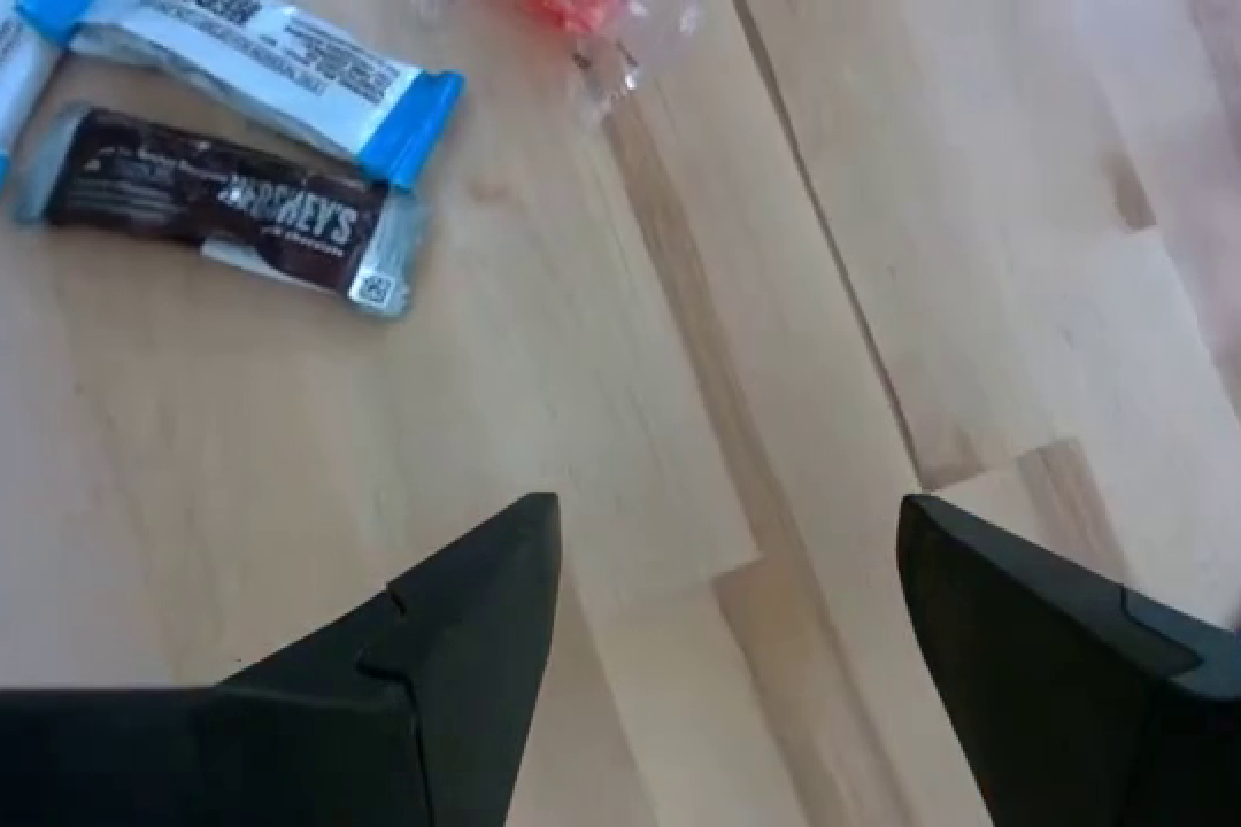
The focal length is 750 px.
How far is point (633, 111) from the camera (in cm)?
18.8
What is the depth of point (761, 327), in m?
0.185
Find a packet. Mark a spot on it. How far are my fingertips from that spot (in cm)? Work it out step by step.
Where the fingertips would meet: pixel (751, 535), depth: about 10.9 cm
Packet: pixel (143, 180), depth: about 16.4 cm
Ahead = object depth - fingertip depth = 16.4 - 10.9 = 5.5 cm
Right of the fingertips: about -12.9 cm
Down from the fingertips: about -6.9 cm
Straight-line distance = sqrt(ahead^2 + right^2 + down^2) = sqrt(5.5^2 + (-12.9)^2 + (-6.9)^2) = 15.6 cm
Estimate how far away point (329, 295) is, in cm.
17.1
